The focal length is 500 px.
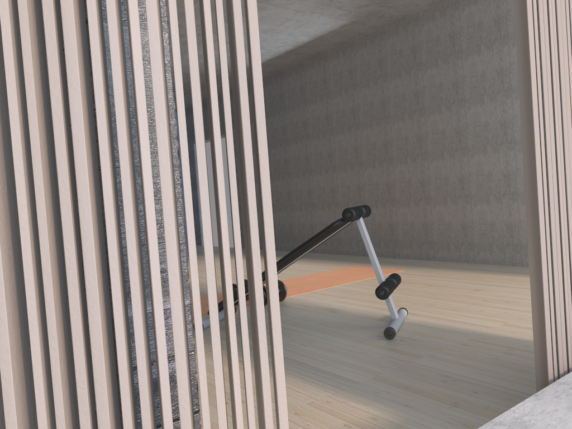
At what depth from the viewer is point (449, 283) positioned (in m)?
4.23

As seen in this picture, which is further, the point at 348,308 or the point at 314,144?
the point at 314,144

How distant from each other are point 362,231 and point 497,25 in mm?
3060

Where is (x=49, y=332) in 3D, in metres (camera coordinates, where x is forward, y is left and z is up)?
(0.63, 0.30, -0.15)

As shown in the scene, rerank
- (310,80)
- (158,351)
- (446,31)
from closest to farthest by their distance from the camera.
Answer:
(158,351), (446,31), (310,80)

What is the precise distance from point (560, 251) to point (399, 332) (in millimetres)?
1536

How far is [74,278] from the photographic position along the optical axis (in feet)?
2.12

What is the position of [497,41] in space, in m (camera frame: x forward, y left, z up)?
(4.79, -2.05, 1.68)

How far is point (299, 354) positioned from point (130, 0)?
221cm

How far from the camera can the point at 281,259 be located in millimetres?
3053

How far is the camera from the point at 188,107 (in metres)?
9.83

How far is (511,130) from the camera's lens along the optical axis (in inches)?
187

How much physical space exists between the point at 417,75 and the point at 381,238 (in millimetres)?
1977

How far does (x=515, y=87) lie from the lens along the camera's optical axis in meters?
4.69

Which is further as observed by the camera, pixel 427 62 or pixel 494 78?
pixel 427 62

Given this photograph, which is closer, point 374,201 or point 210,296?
point 210,296

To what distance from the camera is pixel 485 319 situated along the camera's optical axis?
302 cm

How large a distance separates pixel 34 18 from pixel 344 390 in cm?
186

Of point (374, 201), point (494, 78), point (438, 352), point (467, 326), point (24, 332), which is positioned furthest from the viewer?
point (374, 201)

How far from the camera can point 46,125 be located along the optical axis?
25.7 inches

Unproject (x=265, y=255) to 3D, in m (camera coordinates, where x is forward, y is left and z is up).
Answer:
(0.85, 0.04, -0.07)

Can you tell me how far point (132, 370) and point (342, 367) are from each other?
70.7 inches

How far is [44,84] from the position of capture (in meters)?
0.66
